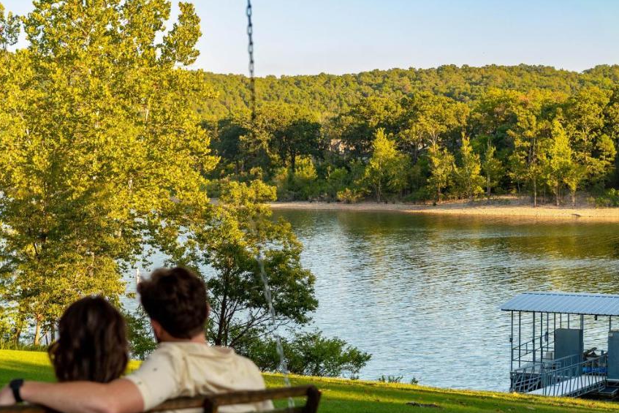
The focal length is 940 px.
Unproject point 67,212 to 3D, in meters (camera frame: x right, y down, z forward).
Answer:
(-6.64, 0.17, 26.13)

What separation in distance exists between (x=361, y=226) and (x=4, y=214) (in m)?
53.5

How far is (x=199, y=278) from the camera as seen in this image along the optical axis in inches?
132

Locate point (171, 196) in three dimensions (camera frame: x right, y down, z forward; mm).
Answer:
(-4624, -336, 31786)

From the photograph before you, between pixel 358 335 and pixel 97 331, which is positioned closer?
pixel 97 331

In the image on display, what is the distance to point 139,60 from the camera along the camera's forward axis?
1247 inches

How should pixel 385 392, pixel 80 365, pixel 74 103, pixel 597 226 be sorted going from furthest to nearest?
pixel 597 226 → pixel 74 103 → pixel 385 392 → pixel 80 365

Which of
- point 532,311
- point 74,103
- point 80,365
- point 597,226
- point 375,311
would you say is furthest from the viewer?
point 597,226

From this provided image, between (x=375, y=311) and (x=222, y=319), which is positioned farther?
(x=375, y=311)

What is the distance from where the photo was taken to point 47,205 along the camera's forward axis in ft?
87.1

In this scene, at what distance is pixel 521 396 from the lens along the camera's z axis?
50.8ft

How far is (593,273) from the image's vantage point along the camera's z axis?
47199 millimetres

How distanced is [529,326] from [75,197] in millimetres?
17490

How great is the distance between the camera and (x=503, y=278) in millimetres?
45515

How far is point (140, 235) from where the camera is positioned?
2824 cm

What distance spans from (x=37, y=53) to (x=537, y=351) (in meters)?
18.9

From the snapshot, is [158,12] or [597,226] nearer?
[158,12]

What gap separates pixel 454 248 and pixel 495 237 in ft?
26.6

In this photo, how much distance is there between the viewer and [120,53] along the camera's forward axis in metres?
31.2

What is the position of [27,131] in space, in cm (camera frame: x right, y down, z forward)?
(-864, -230, 2929)

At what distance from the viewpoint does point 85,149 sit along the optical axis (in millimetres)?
28620

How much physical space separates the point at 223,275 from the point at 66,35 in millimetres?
9864

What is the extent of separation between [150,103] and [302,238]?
116 feet
